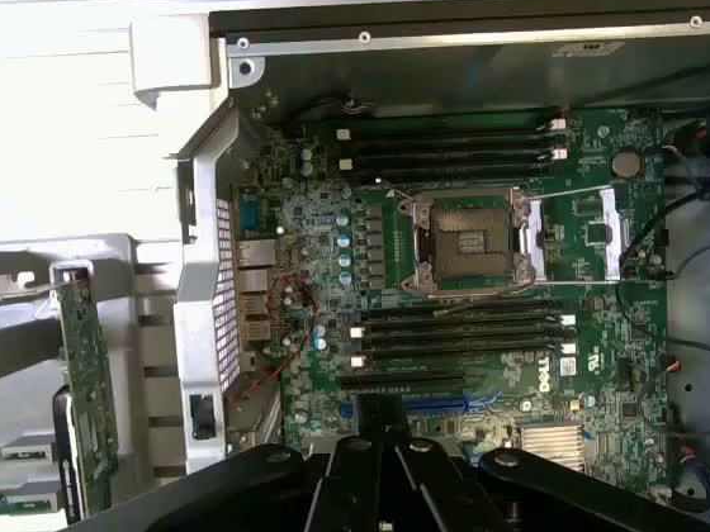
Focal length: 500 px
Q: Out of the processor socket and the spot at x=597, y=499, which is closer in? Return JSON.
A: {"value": "spot at x=597, y=499"}
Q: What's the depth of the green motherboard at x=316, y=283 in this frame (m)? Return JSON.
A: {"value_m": 0.361}
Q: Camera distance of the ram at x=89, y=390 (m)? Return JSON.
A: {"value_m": 0.318}
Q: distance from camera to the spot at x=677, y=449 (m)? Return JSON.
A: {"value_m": 0.371}
